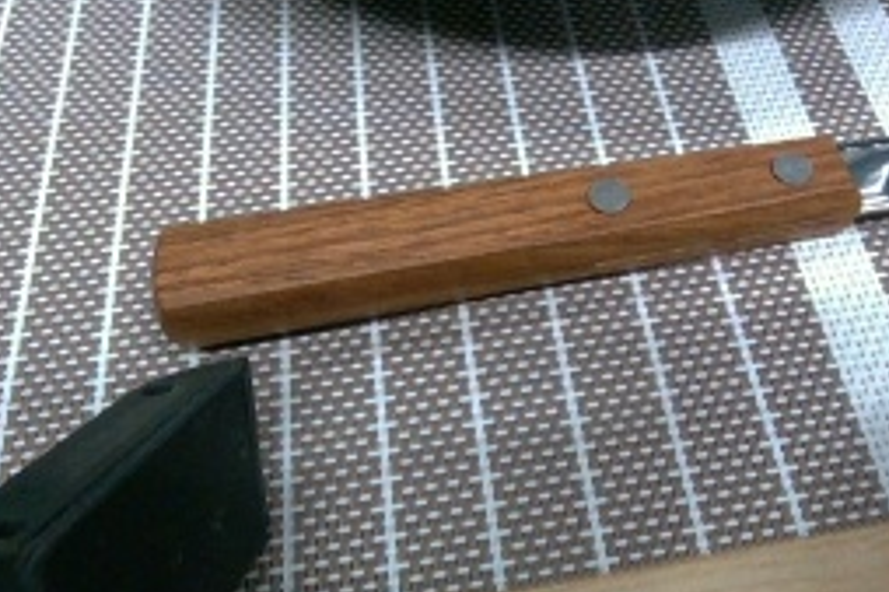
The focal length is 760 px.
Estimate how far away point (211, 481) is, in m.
0.08
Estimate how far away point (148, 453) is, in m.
0.07
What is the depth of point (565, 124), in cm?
12.7
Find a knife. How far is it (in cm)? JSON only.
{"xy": [264, 274], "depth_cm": 9.9}
